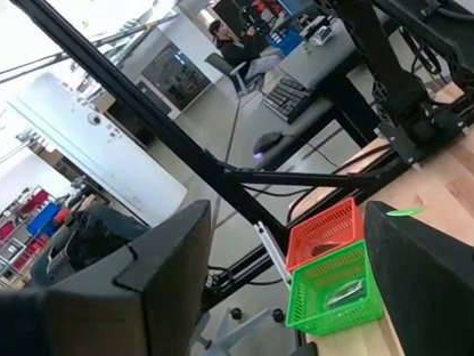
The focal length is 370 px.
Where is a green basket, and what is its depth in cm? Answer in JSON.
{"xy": [340, 268], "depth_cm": 62.4}
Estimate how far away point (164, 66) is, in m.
5.009
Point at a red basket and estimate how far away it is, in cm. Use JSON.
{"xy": [333, 229], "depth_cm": 71.8}
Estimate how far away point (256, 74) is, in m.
4.560
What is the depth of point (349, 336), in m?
0.548
